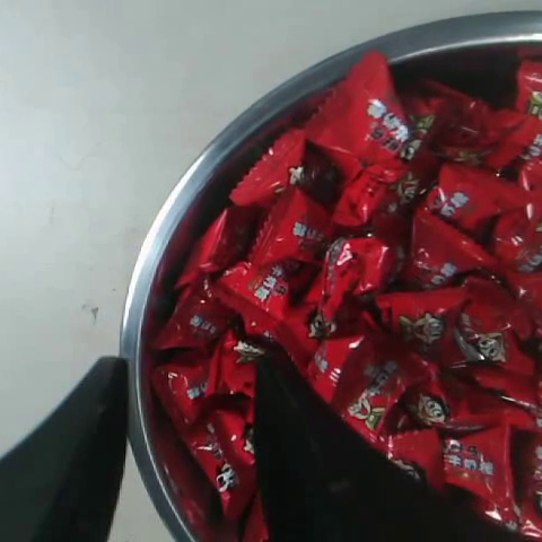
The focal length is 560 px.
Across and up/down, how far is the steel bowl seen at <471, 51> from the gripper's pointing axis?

Shift 78 mm to the right and 69 mm up.

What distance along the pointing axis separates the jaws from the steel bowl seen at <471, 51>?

Roughly 63 mm.

